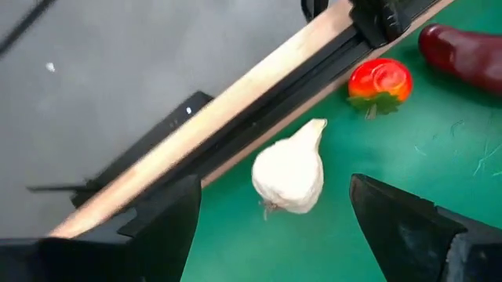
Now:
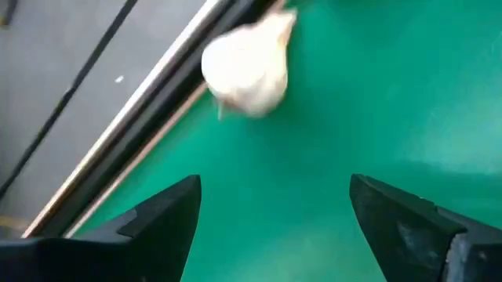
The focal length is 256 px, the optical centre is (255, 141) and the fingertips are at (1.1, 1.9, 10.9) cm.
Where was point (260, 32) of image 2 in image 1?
[297, 142]
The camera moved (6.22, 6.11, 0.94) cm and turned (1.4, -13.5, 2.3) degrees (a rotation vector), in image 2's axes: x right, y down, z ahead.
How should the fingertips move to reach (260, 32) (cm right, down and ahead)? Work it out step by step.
In image 1: (297, 142)
Lens distortion: small
With the camera's turn undone = (297, 142) rotated by (-1.4, 13.5, -2.3) degrees = (363, 145)
Parallax in y = 145 − 32 = 113 px
Pixels from centre = 145 − 141 = 4 px
Depth = (focal length × move down − pixels from centre × move ahead) ÷ parallax = (256 × 6.11 − 4 × 0.94) ÷ 113 = (1564.16 − 3.76) ÷ 113 = 1560.4 ÷ 113 = 13.8 cm
Right of the camera = (x − centre x) × depth ÷ focal length = (260 − 255) × 13.8 ÷ 256 = 0.3 cm
Down from the camera = (y − centre y) × depth ÷ focal length = (32 − 141) × 13.8 ÷ 256 = -5.9 cm
From the fingertips = (right, down, depth) − fingertips = (0.3, -5.9, 13.8) − (1.1, 1.9, 10.9) = (-0.8, -7.8, 2.9) cm
Between the fingers? no
